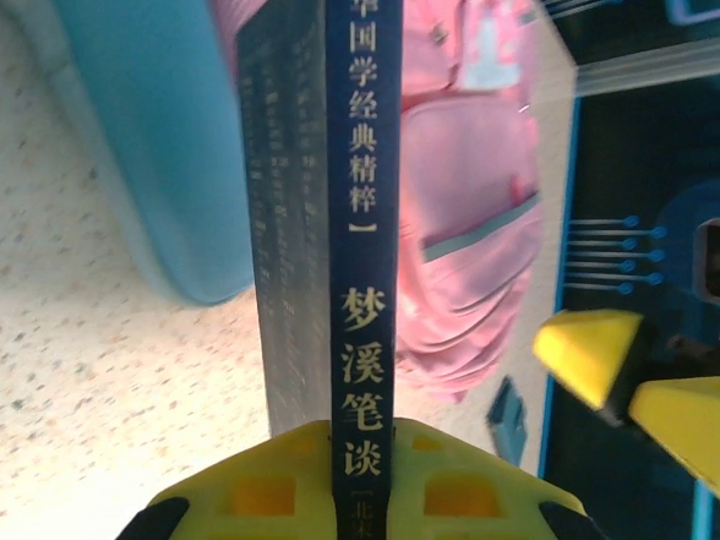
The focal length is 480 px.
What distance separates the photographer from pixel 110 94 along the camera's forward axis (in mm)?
188

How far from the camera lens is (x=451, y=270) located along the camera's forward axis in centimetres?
31.0

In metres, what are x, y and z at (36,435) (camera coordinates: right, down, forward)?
(-0.141, 0.072, 0.204)

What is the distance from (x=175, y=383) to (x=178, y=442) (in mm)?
33

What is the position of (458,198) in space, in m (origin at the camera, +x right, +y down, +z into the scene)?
(0.069, -0.050, 0.334)

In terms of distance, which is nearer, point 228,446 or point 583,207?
point 228,446

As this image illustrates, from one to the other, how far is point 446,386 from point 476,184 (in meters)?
0.154

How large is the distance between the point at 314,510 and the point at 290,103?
0.198 ft

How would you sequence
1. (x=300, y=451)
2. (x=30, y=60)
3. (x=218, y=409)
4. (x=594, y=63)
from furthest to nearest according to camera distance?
(x=594, y=63), (x=218, y=409), (x=30, y=60), (x=300, y=451)

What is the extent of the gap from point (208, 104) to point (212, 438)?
0.184 metres

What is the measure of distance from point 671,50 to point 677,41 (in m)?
0.017

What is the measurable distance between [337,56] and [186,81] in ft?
0.602

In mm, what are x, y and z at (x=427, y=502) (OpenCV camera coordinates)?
(10, 35, 72)

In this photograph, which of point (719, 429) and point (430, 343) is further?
point (430, 343)

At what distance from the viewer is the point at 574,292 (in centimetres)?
81.3

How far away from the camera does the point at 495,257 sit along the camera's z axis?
35.9 cm

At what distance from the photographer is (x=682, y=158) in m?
0.744

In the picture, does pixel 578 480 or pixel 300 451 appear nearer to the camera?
pixel 300 451

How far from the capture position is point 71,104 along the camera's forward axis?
19.6 centimetres

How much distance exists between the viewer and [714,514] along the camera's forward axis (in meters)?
0.657

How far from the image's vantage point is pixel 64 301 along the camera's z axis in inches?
8.28

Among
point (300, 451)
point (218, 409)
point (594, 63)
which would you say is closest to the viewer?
point (300, 451)

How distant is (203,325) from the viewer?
0.267 m
